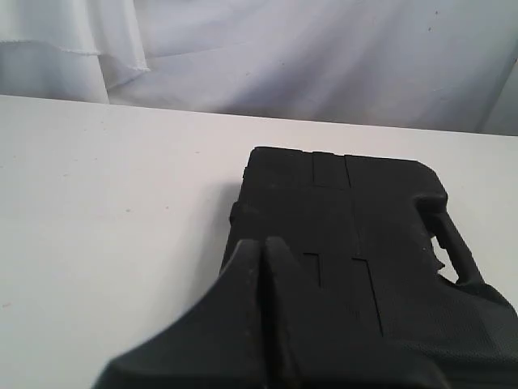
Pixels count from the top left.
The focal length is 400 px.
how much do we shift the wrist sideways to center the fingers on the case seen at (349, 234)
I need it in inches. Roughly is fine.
Right 3 inches
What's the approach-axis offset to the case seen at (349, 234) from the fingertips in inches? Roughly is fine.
7 inches
